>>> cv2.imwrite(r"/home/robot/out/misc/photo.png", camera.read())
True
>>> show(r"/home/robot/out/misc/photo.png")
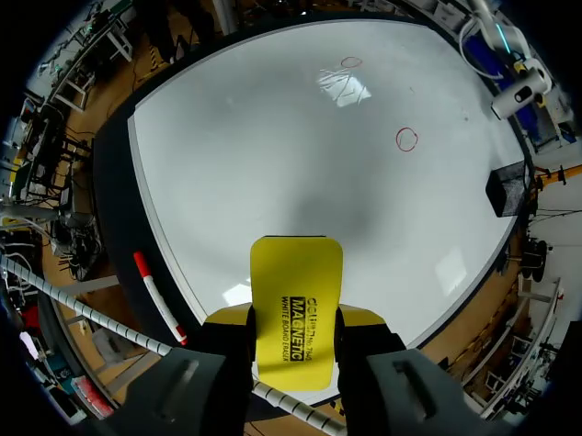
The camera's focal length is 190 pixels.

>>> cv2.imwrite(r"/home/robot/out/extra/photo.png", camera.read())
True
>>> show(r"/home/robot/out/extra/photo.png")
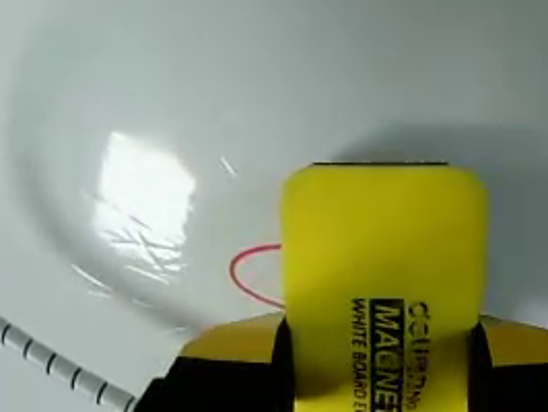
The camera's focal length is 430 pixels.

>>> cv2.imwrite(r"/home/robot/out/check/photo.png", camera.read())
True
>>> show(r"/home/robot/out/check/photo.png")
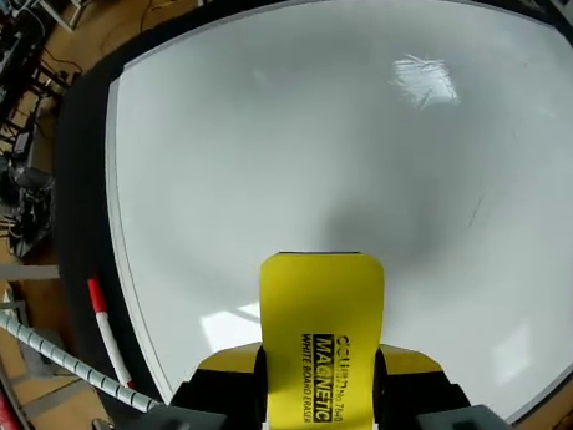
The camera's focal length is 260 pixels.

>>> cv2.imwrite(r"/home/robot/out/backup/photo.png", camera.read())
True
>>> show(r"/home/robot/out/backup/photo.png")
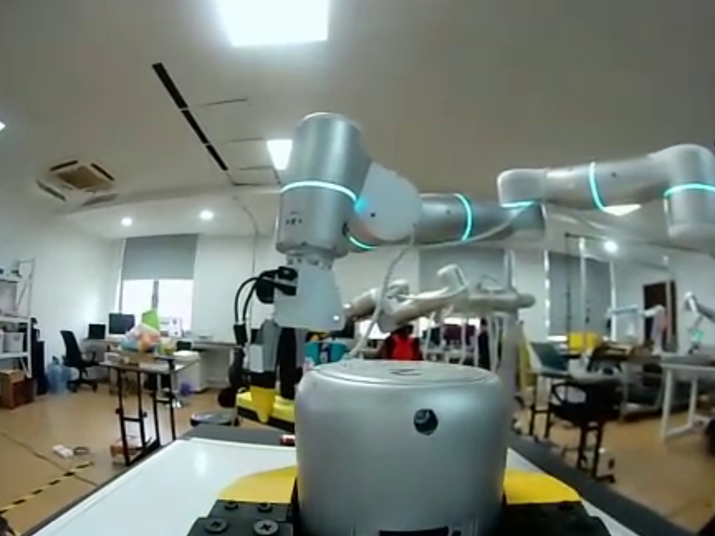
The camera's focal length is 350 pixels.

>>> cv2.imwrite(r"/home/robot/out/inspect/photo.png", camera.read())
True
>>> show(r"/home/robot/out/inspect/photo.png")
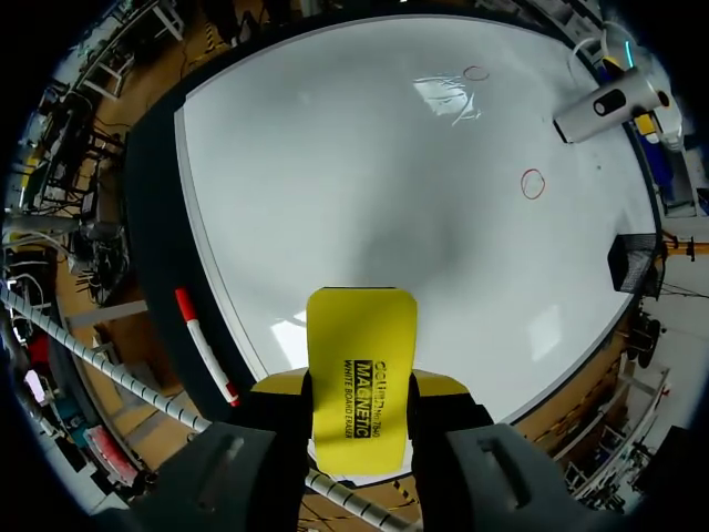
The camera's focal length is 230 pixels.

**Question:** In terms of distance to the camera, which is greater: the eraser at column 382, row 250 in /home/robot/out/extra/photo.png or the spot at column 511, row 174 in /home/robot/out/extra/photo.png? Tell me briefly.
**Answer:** My answer is the spot at column 511, row 174 in /home/robot/out/extra/photo.png.

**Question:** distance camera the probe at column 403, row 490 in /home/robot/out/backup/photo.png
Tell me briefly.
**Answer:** 5.9 centimetres from the camera.

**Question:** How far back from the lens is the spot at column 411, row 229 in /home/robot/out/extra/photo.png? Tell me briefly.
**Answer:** Roughly 9.0 centimetres from the viewpoint.

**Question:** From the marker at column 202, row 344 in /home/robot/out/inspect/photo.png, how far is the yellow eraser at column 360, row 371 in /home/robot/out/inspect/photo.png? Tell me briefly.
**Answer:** 20.5 centimetres or so.

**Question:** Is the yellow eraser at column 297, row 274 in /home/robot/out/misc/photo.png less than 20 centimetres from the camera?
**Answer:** yes

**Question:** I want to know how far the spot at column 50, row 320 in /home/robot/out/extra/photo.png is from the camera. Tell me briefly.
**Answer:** Maybe 17.5 centimetres.

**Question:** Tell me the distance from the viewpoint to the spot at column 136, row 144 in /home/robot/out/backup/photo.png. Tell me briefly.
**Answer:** Maybe 272.2 centimetres.

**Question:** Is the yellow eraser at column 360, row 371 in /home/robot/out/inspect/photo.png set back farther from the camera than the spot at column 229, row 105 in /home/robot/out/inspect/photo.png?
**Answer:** no

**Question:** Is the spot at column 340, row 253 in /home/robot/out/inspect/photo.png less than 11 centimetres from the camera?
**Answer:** no

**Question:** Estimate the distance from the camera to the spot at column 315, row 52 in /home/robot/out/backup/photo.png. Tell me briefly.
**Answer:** Its depth is about 191.8 centimetres.

